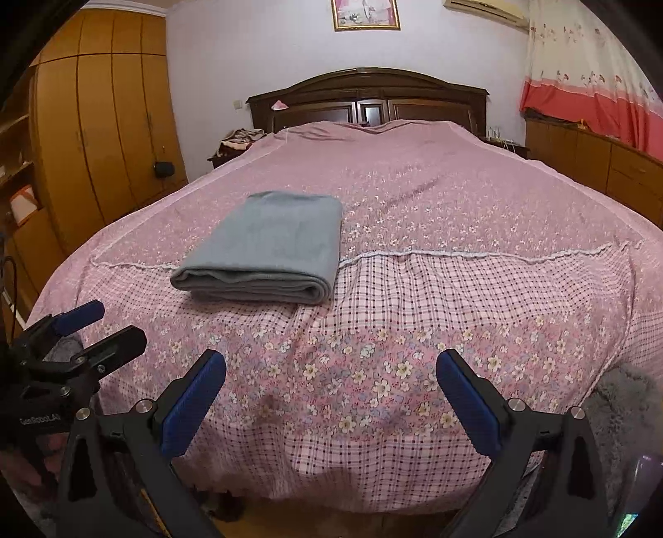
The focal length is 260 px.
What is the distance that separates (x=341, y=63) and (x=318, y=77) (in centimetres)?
27.1

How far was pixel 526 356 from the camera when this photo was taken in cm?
13.5

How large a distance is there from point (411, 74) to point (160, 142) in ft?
8.74

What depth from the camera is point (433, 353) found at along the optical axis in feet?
0.50

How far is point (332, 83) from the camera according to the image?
182.9 centimetres

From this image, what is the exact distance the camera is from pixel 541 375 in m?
0.12

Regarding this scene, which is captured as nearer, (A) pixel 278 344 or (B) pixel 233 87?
(A) pixel 278 344

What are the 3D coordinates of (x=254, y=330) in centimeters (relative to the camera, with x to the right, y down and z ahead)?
(-5.9, 4.0, 18.9)

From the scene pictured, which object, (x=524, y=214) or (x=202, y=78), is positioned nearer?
(x=524, y=214)

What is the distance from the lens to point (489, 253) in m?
0.22

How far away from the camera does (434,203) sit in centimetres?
33.4

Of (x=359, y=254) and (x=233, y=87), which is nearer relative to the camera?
(x=359, y=254)

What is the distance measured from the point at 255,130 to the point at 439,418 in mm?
2468

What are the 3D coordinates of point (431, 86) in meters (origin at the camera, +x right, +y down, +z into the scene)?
(0.901, -1.734, 1.696)

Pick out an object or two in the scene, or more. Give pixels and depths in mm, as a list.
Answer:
- bedspread [456, 232]: 258 mm

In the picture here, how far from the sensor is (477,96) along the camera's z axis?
164.7 cm

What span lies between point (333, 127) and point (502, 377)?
6.249ft

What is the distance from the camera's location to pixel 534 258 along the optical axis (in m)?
0.21
